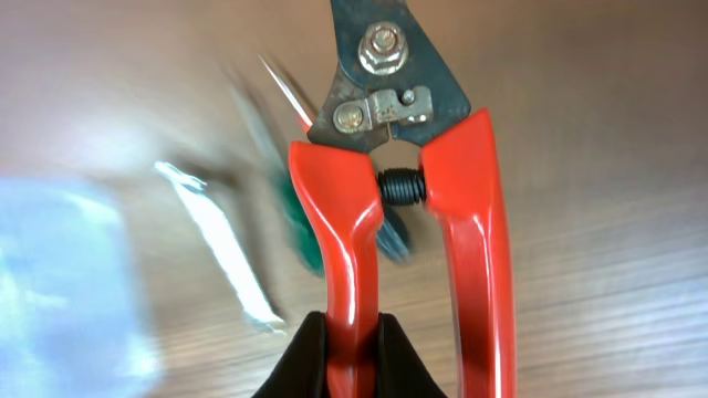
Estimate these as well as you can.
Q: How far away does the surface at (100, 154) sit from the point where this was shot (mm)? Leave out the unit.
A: 271
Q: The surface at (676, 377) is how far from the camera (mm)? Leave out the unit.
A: 213
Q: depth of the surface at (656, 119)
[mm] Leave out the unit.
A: 204
